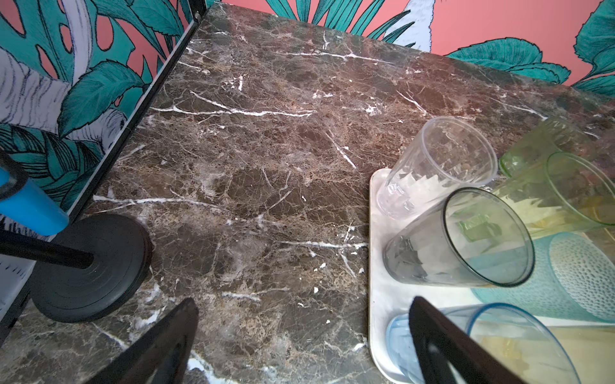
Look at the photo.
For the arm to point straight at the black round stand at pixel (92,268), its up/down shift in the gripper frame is 101 millimetres down.
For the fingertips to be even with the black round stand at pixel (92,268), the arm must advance 117 millimetres.
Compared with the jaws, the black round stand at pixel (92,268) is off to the left.
